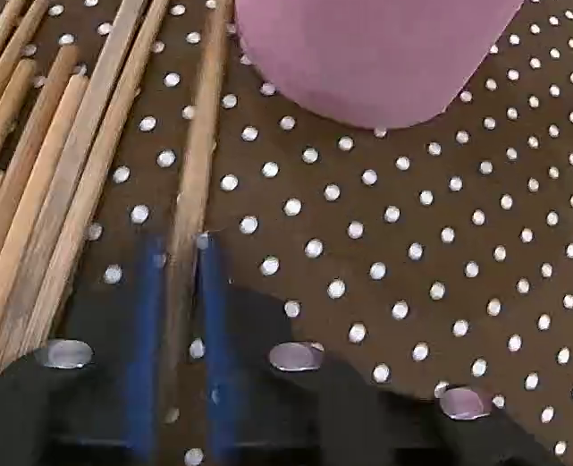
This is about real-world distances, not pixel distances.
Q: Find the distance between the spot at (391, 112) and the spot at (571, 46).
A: 0.094 m
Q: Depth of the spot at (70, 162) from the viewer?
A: 0.128 m
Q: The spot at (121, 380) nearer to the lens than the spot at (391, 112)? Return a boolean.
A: true
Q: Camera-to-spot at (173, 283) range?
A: 0.127 m
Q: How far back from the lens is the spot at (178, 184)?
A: 0.136 m
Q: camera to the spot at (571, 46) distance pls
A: 0.182 m
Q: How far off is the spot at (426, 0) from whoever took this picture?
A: 0.111 m
